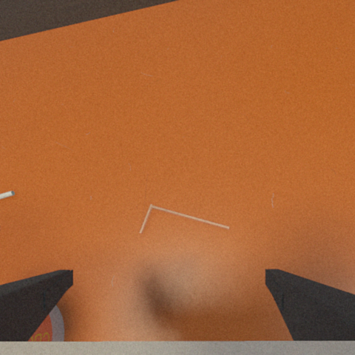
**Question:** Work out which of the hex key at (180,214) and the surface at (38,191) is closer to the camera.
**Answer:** hex key at (180,214)

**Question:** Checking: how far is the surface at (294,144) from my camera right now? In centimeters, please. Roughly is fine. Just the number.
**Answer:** 23

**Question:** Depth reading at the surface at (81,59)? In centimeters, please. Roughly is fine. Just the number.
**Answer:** 34

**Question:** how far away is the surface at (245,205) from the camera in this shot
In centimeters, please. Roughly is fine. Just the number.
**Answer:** 22

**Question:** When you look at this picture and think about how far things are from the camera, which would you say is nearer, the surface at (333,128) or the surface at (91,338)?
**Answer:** surface at (91,338)

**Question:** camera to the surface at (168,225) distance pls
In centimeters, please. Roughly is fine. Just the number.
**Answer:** 23

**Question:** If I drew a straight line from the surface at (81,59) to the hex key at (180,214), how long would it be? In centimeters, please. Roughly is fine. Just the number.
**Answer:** 24

